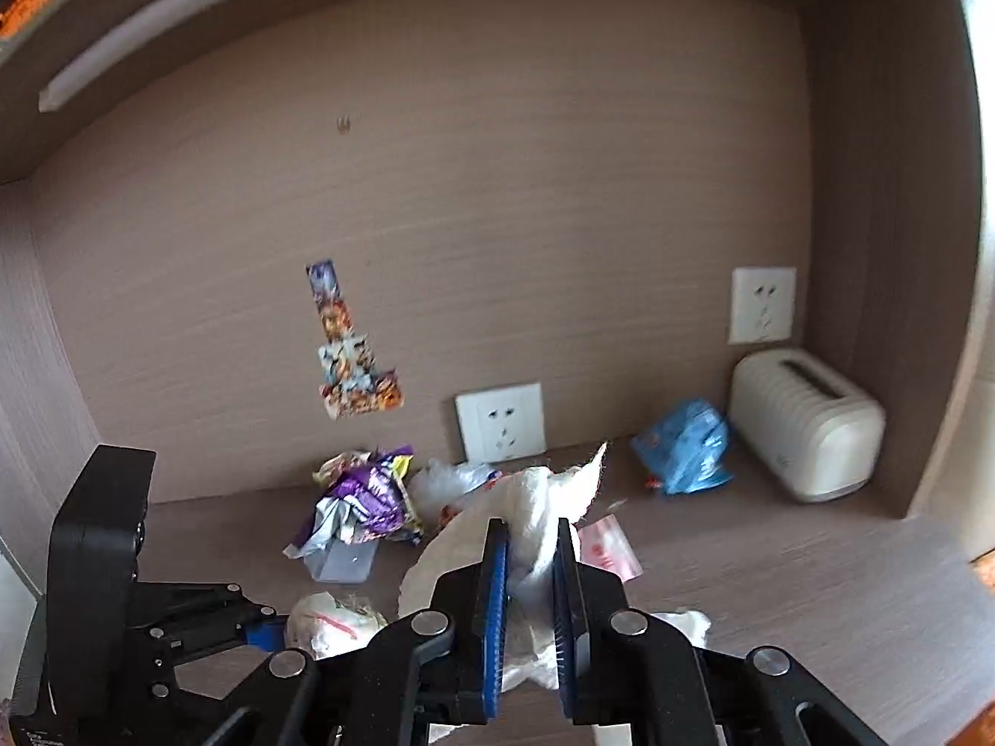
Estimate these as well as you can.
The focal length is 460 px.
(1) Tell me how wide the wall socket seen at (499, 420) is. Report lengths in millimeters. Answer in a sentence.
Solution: The wall socket seen at (499, 420) is roughly 87 mm across.
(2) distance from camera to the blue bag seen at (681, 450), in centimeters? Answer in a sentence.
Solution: The camera is separated from the blue bag seen at (681, 450) by 39.6 cm.
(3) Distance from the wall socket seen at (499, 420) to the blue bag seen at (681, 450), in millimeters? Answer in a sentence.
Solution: In the real scene, the blue bag seen at (681, 450) and the wall socket seen at (499, 420) are separated by 189 mm, point to point.
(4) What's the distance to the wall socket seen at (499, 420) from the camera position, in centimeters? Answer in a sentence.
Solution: The wall socket seen at (499, 420) has a depth from the camera of 47.9 cm.
